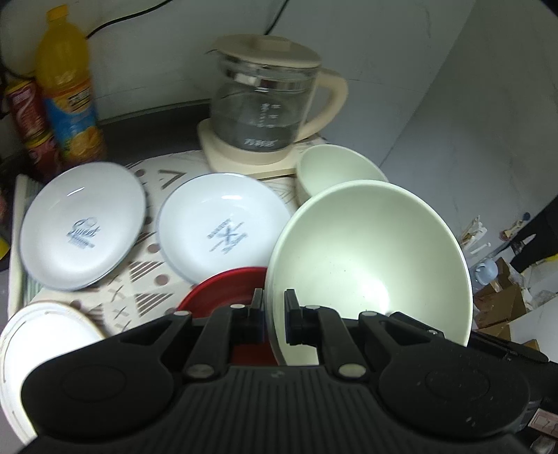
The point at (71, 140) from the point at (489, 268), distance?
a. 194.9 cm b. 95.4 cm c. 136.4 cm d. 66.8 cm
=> b
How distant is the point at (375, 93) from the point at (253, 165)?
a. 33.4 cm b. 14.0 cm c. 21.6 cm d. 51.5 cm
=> d
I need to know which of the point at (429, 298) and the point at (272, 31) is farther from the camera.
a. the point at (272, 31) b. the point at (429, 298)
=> a
